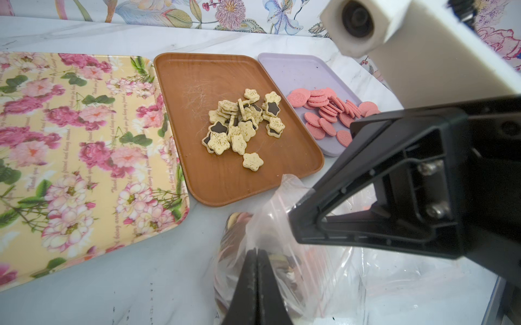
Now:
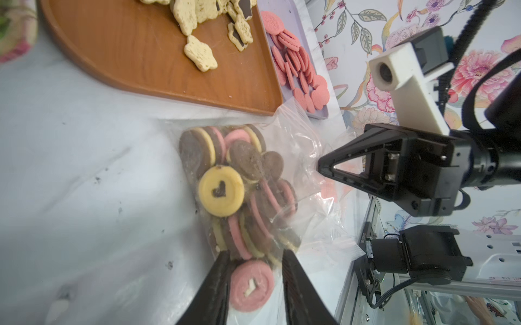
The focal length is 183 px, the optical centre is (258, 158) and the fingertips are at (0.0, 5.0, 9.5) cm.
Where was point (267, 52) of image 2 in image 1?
[299, 123]
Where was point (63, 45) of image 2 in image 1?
[196, 199]
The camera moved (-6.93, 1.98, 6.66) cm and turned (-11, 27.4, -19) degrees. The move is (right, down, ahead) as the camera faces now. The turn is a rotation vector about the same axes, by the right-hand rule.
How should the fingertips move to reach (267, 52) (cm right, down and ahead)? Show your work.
Match in image 1: (299, 123)
Lens distortion: small
Without the rotation = (299, 123) rotated by (11, -27.4, 19) degrees = (227, 86)
Shift in x = 227 - 267 = -40 px
Pixels from centre = 227 - 258 = -31 px
Depth = (focal length · move right - pixels from centre · move ahead) / shift = (183 · (-6.93) - (-31) · 6.66) / (-40) = (-1268.19 - (-206.46)) / (-40) = -1061.73 / (-40) = 26.5 cm
Right of the camera ≈ 1.3 cm
Down from the camera ≈ -14.4 cm
Offset = (right, down, depth) - fingertips = (1.3, -14.4, 26.5) - (0.0, 5.0, 9.5) = (1.3, -19.4, 17.0) cm
Would closing now pinch that exact spot? no
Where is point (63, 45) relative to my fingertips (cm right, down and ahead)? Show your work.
Match in image 1: (196, 199)
Lens distortion: small, but non-square pixels can throw off triangulation
Depth by eye ≈ 9.0 cm
Right of the camera ≈ -9.6 cm
Down from the camera ≈ -5.2 cm
Offset = (right, down, depth) - fingertips = (-9.6, -5.2, 9.0) - (0.0, 5.0, 9.5) = (-9.6, -10.2, -0.5) cm
Would closing now pinch that exact spot? no
